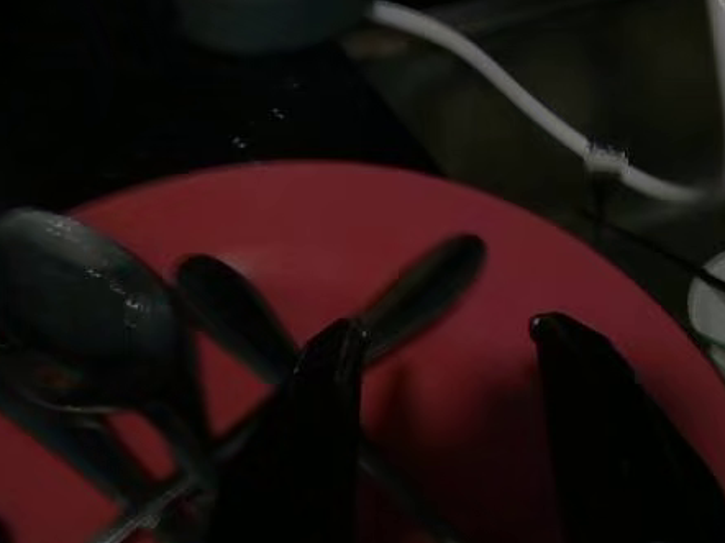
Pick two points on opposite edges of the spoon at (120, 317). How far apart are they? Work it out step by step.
Actual span: about 3.9 cm
Opposite edges: (73, 410), (146, 267)
Span in the image = sqrt((146 - 73)^2 + (410 - 267)^2) = 161 px
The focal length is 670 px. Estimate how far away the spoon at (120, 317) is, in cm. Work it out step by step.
Depth = focal length * actual span / span in the image = 670 * 3.9 / 161 = 16.2 cm
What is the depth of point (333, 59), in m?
0.29
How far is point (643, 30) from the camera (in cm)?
38.5
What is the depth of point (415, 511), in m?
0.14
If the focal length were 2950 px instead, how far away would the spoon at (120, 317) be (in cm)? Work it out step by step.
Depth = focal length * actual span / span in the image = 2950 * 3.9 / 161 = 71.5 cm
